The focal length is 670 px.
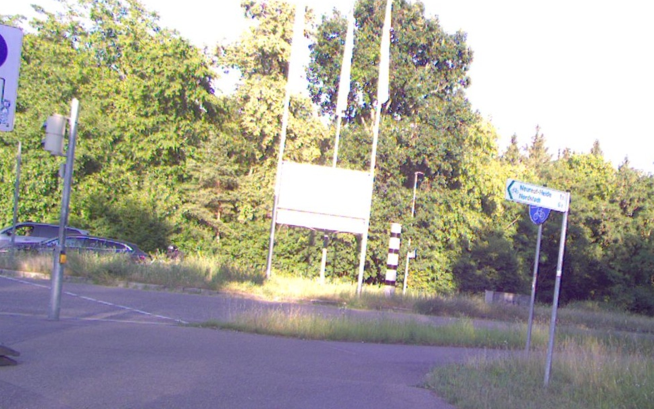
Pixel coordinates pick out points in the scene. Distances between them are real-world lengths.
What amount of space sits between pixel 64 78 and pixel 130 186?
15.8 metres

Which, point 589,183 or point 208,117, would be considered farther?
point 589,183

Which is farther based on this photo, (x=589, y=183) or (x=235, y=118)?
(x=589, y=183)

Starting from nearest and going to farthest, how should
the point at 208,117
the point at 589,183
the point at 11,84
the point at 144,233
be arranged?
1. the point at 11,84
2. the point at 144,233
3. the point at 208,117
4. the point at 589,183

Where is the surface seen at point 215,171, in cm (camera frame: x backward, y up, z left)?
(-4712, 199, 723)

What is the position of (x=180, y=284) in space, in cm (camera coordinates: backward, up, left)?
(-2115, -237, 434)

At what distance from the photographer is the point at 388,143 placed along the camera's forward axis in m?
46.1

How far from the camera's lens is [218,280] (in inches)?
862

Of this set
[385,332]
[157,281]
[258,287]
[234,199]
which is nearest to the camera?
[385,332]

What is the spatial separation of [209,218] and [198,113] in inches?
469

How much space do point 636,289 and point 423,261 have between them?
24.8 meters

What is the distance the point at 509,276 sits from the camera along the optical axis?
50984mm

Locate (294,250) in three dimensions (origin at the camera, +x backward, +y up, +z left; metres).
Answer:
(-47.81, -3.15, 2.14)

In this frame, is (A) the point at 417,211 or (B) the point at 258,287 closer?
(B) the point at 258,287

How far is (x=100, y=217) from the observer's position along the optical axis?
43.2 meters

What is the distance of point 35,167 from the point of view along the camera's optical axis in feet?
143

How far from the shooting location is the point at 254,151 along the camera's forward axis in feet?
175

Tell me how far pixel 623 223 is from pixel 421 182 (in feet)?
72.9

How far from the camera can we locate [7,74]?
22.1ft

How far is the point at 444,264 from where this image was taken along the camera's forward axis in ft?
160

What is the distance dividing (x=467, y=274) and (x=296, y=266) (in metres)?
13.1

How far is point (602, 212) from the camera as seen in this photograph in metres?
61.1

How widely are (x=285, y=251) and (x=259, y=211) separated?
307cm
